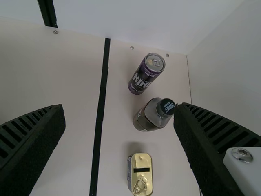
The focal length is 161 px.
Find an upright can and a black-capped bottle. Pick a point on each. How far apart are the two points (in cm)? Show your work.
Upright can: pixel (146, 74), depth ≈ 40.1 cm
Black-capped bottle: pixel (151, 116), depth ≈ 36.9 cm
Difference in the image plane ≈ 10.2 cm
Depth difference = 40.1 - 36.9 = 3.2 cm
Total distance = √(difference in the image plane² + depth difference²) = √(10.2² + 3.2²) = 10.7 cm
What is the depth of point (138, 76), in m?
0.427
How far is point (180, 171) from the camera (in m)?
0.476
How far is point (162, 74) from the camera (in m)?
0.575
